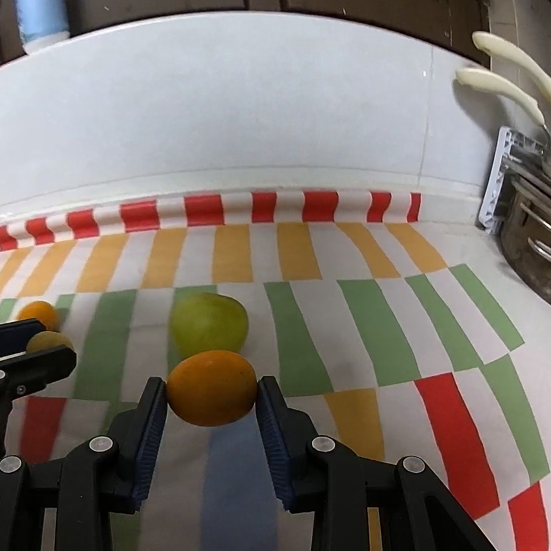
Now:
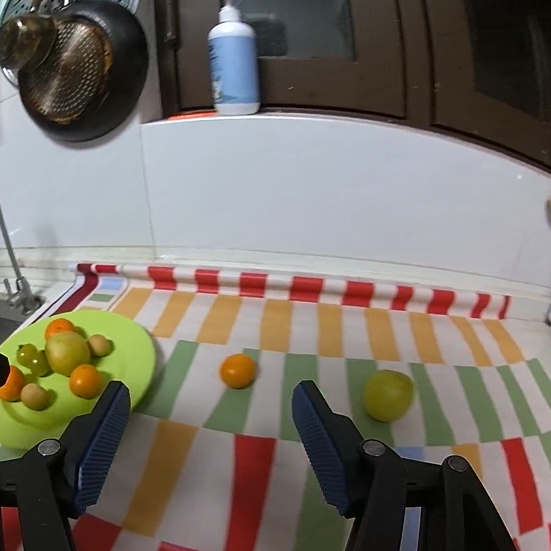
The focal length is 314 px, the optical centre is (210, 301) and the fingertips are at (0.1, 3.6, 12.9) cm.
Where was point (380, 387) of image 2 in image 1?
[185, 316]
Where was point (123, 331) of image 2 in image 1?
out of view
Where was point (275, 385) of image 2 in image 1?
[80, 333]
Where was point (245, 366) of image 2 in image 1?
[44, 313]
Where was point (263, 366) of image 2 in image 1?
[73, 311]
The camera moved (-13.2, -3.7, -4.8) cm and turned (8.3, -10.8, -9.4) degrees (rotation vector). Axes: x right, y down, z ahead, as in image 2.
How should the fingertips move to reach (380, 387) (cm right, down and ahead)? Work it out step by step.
Same point in image 1: (185, 316)
Lens distortion: too large to triangulate
Depth ≈ 24.0 cm
Right of the camera ≈ 14.9 cm
Down from the camera ≈ 7.6 cm
From the fingertips = (right, down, depth) - fingertips = (14.9, 7.6, 24.0) - (0.1, 3.6, 12.9) = (14.8, 4.0, 11.1) cm
Between the fingers? no
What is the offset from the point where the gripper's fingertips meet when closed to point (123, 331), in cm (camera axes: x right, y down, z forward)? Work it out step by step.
Same point in image 1: out of view, so can't triangulate
Depth ≈ 37.0 cm
Right of the camera ≈ -10.6 cm
Down from the camera ≈ 3.7 cm
From the fingertips = (right, down, depth) - fingertips = (-10.6, 3.7, 37.0) - (0.1, 3.6, 12.9) = (-10.7, 0.1, 24.1) cm
Between the fingers? no
